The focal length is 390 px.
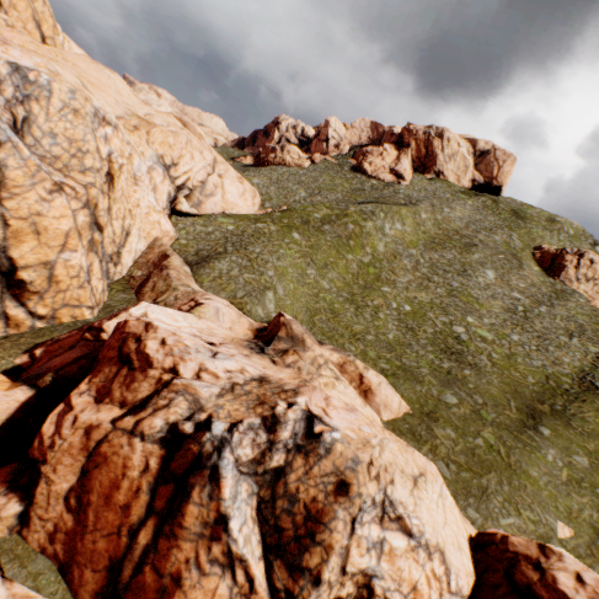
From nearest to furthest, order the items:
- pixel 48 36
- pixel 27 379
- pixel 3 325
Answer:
pixel 27 379, pixel 3 325, pixel 48 36

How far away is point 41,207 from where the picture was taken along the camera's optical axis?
2266 centimetres

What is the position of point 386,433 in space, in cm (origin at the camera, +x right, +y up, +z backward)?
(363, -554, -1595)

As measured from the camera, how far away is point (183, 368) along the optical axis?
53.8ft

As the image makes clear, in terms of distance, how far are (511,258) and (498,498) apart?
48093 millimetres

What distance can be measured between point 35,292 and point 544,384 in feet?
127

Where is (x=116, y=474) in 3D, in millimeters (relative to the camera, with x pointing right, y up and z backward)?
(-6202, -5947, -13444)

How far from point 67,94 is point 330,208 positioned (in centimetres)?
3465

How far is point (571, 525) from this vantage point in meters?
20.0

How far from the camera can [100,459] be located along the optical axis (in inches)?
548

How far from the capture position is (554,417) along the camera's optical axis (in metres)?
28.6

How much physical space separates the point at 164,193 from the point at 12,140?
18473 millimetres

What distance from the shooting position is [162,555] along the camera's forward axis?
11.8 metres

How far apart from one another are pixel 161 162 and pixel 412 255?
3227cm

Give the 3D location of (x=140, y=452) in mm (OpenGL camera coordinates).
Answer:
(-5460, -5286, -13671)

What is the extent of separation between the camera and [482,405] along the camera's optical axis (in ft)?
93.7

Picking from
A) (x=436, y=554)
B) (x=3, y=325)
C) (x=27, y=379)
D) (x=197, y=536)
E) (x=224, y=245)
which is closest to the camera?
(x=197, y=536)

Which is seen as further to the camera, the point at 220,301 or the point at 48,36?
the point at 48,36

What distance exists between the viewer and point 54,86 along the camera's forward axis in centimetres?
2346

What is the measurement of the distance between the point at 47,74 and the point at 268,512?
2643cm

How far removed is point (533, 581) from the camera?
41.3 feet

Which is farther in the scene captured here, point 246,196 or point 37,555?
point 246,196
